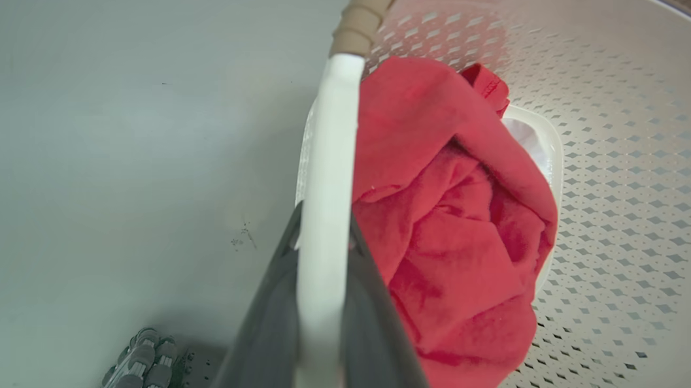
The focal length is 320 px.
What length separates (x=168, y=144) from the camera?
34.0 cm

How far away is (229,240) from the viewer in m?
0.379

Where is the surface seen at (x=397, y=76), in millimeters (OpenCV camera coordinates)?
(21, -49, 135)

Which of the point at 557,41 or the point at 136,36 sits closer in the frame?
the point at 557,41

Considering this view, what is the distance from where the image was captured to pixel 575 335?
248 mm

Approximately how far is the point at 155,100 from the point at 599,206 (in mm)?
424

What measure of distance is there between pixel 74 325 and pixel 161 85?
29.1 centimetres

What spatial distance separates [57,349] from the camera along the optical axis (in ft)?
1.090

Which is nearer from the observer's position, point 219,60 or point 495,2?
point 495,2

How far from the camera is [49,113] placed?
0.948 ft

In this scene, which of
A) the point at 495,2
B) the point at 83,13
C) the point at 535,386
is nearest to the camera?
the point at 495,2

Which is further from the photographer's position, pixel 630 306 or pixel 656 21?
pixel 630 306

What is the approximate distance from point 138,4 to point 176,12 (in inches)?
1.49

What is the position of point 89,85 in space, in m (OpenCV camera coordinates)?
(-0.261, -0.111, 0.300)

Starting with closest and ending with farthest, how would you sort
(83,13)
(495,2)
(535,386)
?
1. (495,2)
2. (535,386)
3. (83,13)

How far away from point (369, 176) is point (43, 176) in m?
0.366

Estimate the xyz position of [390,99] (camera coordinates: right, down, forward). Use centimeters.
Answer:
(1.8, -3.7, 12.8)

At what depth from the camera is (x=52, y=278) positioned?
0.313 metres

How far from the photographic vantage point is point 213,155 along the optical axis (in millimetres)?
364

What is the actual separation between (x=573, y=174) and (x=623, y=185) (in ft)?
0.109

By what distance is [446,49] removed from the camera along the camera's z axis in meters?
0.175

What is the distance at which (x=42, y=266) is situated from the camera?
1.010 feet

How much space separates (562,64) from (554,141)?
3.55 inches
